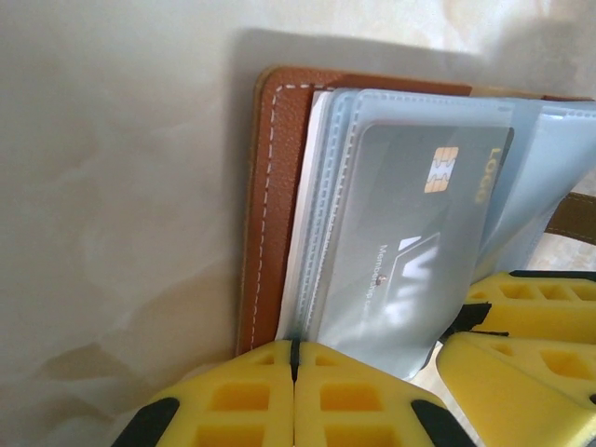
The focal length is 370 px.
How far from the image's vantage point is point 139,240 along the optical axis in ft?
0.21

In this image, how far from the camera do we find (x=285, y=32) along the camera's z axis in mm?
66

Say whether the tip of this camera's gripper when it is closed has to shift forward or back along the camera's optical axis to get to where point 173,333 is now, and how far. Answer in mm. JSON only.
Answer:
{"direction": "back", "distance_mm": 19}

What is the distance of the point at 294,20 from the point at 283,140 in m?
0.02

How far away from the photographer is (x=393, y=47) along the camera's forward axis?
8.2 centimetres

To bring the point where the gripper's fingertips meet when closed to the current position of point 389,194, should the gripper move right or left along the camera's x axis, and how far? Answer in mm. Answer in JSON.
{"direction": "right", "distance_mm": 21}

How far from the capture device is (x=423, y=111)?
7.9cm

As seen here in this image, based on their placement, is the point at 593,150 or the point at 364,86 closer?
the point at 364,86

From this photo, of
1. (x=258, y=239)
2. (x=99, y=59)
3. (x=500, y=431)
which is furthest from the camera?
(x=500, y=431)

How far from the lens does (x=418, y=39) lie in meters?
0.09

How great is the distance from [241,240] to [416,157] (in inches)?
1.72

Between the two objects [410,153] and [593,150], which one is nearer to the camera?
[410,153]

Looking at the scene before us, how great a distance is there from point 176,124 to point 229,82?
12mm

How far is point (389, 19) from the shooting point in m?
0.08

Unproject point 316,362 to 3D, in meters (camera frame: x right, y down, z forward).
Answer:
(0.005, 0.030, 0.080)

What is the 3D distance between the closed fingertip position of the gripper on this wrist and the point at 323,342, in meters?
0.009

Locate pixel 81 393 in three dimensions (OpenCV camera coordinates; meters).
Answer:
(-0.039, 0.031, 0.067)

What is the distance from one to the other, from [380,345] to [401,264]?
1.11 inches

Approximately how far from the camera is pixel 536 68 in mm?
124

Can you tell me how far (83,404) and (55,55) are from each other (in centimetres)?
6.0

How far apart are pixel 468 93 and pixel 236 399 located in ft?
0.32

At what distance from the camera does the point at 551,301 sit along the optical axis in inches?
4.82

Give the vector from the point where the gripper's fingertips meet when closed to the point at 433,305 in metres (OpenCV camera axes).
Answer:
(0.044, -0.009, 0.021)

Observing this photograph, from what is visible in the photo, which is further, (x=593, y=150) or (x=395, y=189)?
(x=593, y=150)

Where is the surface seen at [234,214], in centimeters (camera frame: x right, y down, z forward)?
(-1.1, -0.2, 7.3)

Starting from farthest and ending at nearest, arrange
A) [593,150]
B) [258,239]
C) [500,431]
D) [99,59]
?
[593,150] > [500,431] > [258,239] > [99,59]

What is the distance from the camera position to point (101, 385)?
6.9cm
